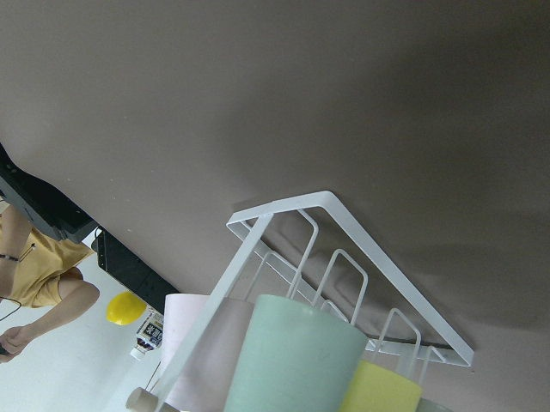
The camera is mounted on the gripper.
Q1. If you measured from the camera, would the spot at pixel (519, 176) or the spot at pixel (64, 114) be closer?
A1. the spot at pixel (519, 176)

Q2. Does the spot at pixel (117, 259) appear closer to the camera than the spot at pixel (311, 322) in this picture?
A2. no

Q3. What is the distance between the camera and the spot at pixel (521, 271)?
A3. around 0.253 metres

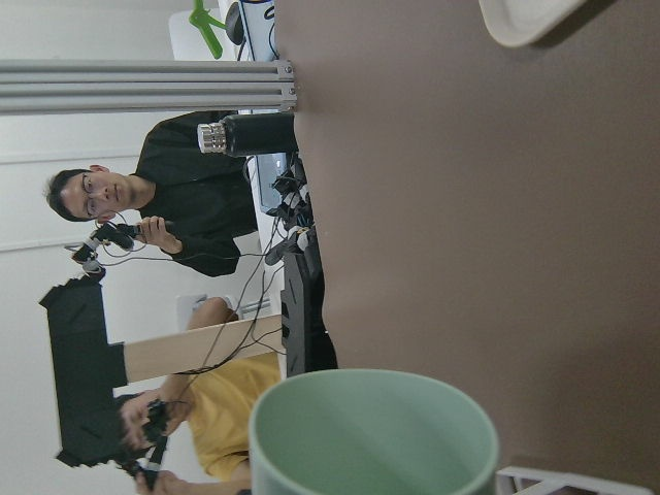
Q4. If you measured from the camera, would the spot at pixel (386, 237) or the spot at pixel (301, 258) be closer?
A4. the spot at pixel (386, 237)

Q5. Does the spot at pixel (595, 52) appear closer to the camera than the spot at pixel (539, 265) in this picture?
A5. yes

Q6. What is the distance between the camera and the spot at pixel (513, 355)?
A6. around 0.378 metres

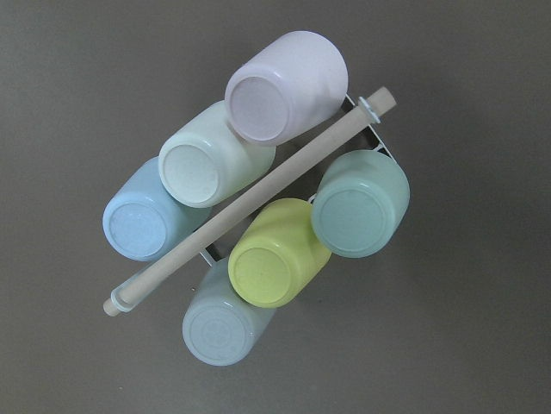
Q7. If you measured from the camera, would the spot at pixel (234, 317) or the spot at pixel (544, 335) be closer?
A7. the spot at pixel (234, 317)

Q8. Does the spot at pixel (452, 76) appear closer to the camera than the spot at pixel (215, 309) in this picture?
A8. no

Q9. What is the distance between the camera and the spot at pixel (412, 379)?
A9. around 0.454 metres

